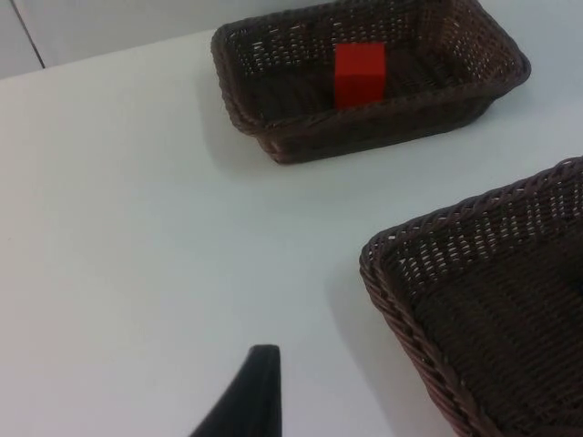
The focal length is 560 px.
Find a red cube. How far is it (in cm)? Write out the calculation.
Location: (360, 74)
Opposite edges: (334, 76), (385, 76)
Apparent span = 385 - 334 = 51 px
Physical span ≈ 4.9 cm
Distance = focal length * physical span / apparent span = 560 * 4.9 / 51 = 53.8 cm
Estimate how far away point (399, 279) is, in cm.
42.7
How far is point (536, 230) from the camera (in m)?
0.463
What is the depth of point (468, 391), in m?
0.386
